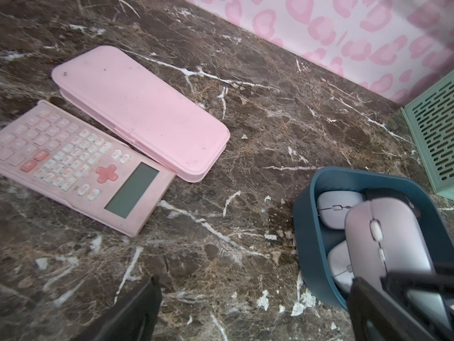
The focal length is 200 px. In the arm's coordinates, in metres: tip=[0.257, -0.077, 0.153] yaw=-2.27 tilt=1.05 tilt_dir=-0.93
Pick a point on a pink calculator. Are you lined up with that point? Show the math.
Pink calculator: pixel (70, 164)
Going straight down, the gripper lands at: (205, 295)
Error right in the image ≈ -0.151 m
Error up in the image ≈ 0.107 m
Image right, in the arm's axes = (cos(yaw), sin(yaw)) = (cos(-2.27), sin(-2.27)) = (-0.644, -0.765)
Image up, in the arm's axes = (-sin(yaw), cos(yaw)) = (0.765, -0.644)
Move = error right * image right + error up * image up = -0.151 * (-0.644, -0.765) + 0.107 * (0.765, -0.644) = (0.179, 0.047) m
New position = tip + move = (0.257, -0.077) + (0.179, 0.047) = (0.436, -0.030) m
Distance to move = sqrt(0.179^2 + 0.047^2) = 0.185 m
Lined up (within 0.02 m)? 0.185 >= 0.02, so no
